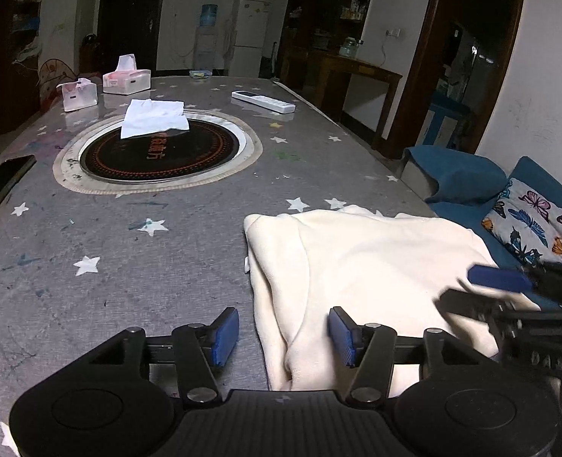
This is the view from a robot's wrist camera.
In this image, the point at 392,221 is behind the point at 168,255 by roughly 48 millimeters.
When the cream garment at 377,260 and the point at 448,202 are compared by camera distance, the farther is the point at 448,202.
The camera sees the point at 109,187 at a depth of 261 millimeters.
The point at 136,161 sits 316 millimeters from the camera.
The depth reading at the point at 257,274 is 186 millimeters.
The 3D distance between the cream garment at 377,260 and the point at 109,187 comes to 273 millimeters.
